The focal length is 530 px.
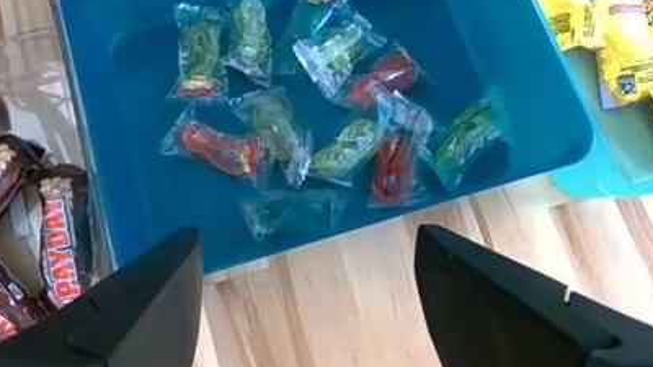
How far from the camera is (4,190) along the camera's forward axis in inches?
11.39

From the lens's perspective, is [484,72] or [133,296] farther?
[484,72]

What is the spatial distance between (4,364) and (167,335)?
1.62 inches

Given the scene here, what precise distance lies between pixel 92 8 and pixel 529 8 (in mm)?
256

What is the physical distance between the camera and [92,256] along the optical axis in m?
0.295

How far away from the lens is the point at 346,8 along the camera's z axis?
1.147 ft

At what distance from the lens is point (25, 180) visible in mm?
300

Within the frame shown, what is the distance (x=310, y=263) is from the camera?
32.7 centimetres

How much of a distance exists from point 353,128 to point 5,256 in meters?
0.225

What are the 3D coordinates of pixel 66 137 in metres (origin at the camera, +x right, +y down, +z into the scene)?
(-0.168, -0.029, 0.324)

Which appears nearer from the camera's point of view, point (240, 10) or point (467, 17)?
point (240, 10)

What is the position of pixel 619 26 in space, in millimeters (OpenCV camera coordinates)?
(190, -103, 362)

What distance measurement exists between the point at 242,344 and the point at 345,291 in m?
0.069

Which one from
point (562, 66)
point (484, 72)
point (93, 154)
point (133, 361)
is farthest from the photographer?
point (484, 72)

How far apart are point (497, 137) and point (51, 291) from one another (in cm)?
27.9

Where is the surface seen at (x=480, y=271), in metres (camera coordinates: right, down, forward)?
(0.023, 0.013, 0.085)

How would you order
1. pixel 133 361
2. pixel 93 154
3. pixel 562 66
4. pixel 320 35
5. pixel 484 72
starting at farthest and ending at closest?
1. pixel 484 72
2. pixel 320 35
3. pixel 562 66
4. pixel 93 154
5. pixel 133 361

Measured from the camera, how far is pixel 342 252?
0.330 m

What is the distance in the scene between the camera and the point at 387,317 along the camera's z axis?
32.6 centimetres

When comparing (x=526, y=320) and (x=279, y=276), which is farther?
(x=279, y=276)

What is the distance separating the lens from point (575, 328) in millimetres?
68

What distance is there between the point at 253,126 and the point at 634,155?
247 mm

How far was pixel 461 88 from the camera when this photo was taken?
1.169ft
